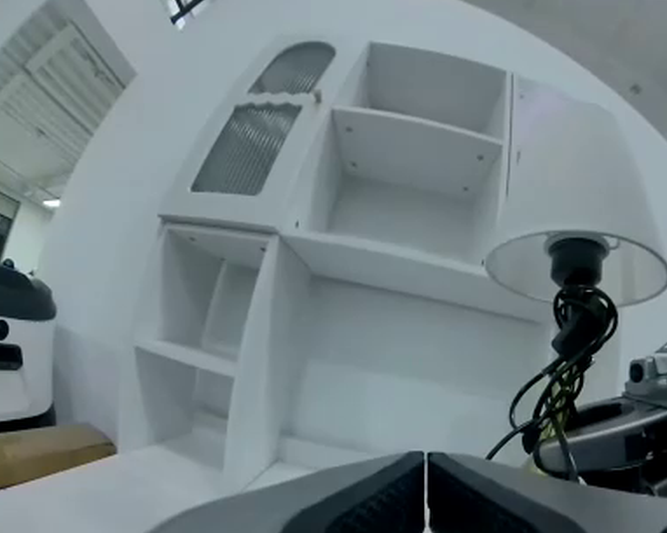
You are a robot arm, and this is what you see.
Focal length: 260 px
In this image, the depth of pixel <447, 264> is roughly 42 cm.
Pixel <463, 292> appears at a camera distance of 53 cm.
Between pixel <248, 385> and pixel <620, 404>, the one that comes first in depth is pixel <620, 404>.
